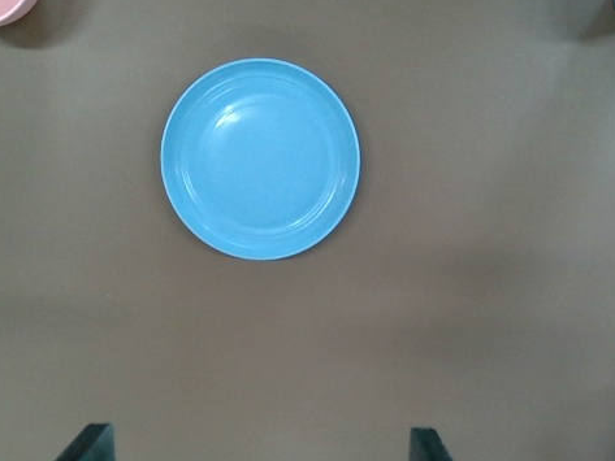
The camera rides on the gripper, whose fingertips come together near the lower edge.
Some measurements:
Prompt: Tell me the horizontal and vertical moves to align the end effector with the blue plate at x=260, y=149.
Response: left by 26 millimeters; up by 128 millimeters

Prompt: how far away is the blue plate from the camera in this shot
Response: approx. 520 millimeters

